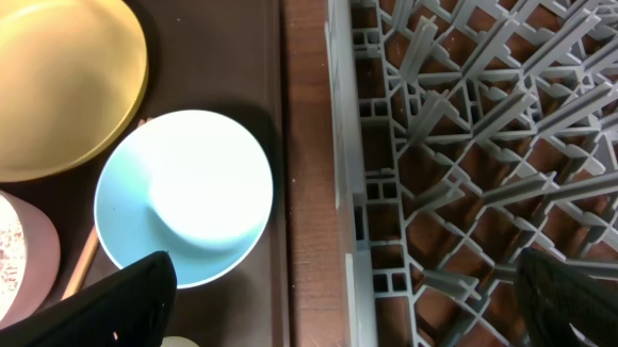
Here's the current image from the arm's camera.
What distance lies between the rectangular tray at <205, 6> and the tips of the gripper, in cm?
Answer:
About 31 centimetres.
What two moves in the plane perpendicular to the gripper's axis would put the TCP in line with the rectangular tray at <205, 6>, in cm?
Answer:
Left 13 centimetres, then up 6 centimetres.
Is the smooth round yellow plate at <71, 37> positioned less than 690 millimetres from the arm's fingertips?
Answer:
Yes.
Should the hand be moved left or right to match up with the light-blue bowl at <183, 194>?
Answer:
Left.
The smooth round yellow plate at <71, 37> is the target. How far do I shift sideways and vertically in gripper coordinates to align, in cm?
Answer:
Left 24 centimetres, then up 4 centimetres.
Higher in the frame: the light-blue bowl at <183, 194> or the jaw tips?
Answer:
The light-blue bowl at <183, 194>.
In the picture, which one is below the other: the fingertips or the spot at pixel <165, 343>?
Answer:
The spot at pixel <165, 343>.
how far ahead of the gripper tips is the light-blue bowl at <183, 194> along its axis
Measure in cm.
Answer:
About 16 centimetres.
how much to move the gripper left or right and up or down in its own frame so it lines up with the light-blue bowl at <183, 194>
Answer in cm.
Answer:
Left 12 centimetres, then down 7 centimetres.
